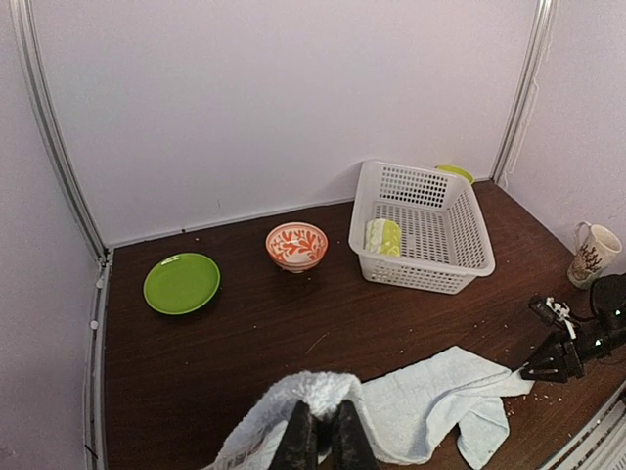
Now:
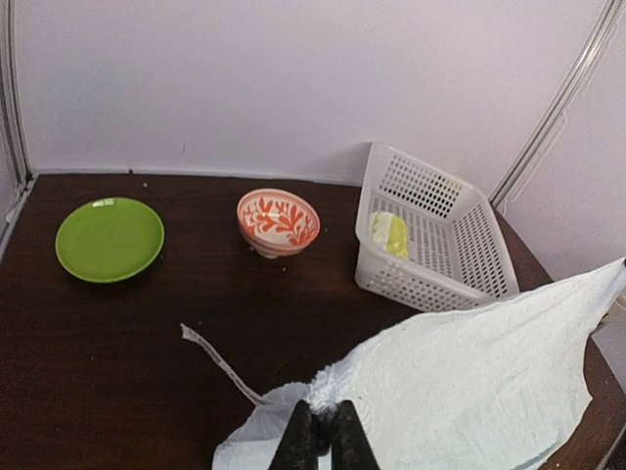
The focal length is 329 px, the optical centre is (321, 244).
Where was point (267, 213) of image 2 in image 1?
[290, 241]
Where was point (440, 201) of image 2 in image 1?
[432, 194]
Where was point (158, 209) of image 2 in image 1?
[211, 254]
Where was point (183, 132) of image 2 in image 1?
[215, 193]
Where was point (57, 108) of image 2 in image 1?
[116, 198]
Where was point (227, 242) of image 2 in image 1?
[265, 268]
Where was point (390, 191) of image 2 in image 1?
[389, 196]
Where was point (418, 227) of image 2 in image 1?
[416, 221]
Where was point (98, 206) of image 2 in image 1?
[168, 262]
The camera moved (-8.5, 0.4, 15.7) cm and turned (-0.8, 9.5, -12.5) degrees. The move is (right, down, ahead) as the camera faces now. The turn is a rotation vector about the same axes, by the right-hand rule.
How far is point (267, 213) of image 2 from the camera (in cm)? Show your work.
Same point in image 1: (290, 241)
Lens distortion: small
Without the rotation = (290, 241) rotated by (0.8, -9.5, 12.5) degrees = (236, 223)
Parallax in x = 236 - 267 = -31 px
Pixels from centre = 236 - 321 = -85 px
Depth = (focal length × move right - pixels from centre × move ahead) / parallax = (329 × (-8.5) - (-85) × 15.7) / (-31) = (-2796.5 - (-1334.5)) / (-31) = -1462 / (-31) = 47.2 cm
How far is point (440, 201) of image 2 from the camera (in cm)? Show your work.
Same point in image 1: (432, 194)
Lens distortion: too large to triangulate
Depth by eye ≈ 66.2 cm
